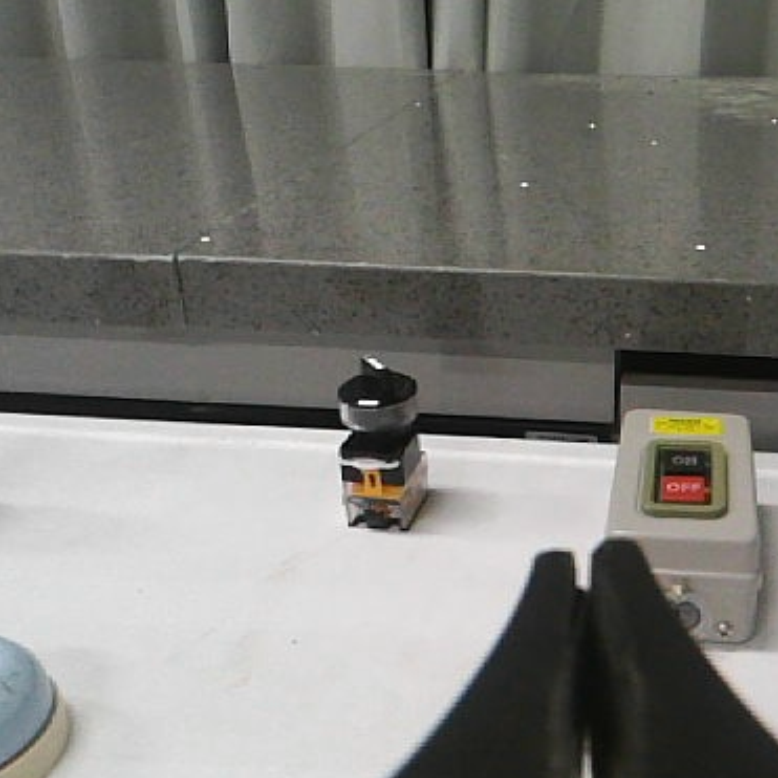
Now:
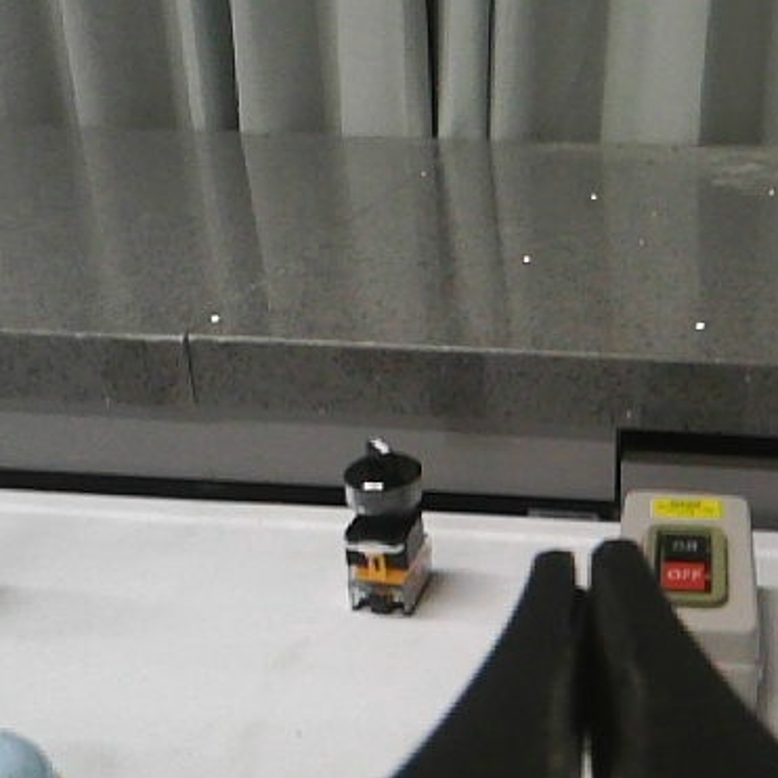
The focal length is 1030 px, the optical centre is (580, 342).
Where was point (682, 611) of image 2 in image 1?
[681, 520]
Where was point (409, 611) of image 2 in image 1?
[406, 527]
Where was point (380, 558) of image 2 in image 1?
[376, 474]
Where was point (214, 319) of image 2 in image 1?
[205, 240]
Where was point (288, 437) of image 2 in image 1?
[282, 358]
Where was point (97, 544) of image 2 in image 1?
[90, 464]
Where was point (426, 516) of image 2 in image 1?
[423, 437]
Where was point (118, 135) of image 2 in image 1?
[107, 67]
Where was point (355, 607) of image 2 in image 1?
[351, 522]
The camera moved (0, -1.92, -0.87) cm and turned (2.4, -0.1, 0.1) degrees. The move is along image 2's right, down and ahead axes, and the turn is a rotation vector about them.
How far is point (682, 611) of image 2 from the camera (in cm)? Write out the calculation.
Match in image 1: (681, 520)
Lens distortion: small
Without the rotation = (681, 520) rotated by (-2.4, 0.1, -0.1) degrees = (684, 565)
Shift in y = 565 - 611 = -46 px
Pixels from centre = 565 - 342 = 223 px
Depth = (focal length * move down - pixels from centre * move ahead) / shift = (1030 * (-1.92) - 223 * (-0.87)) / (-46) = (-1977.6 - (-194.01)) / (-46) = -1783.59 / (-46) = 38.8 cm
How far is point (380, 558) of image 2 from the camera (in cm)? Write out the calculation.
Match in image 1: (376, 474)
Lens distortion: small
Without the rotation = (376, 474) rotated by (-2.4, 0.1, -0.1) degrees = (377, 518)
Shift in y = 518 - 558 = -40 px
Pixels from centre = 518 - 342 = 176 px
Depth = (focal length * move down - pixels from centre * move ahead) / shift = (1030 * (-1.92) - 176 * (-0.87)) / (-40) = (-1977.6 - (-153.12)) / (-40) = -1824.48 / (-40) = 45.6 cm
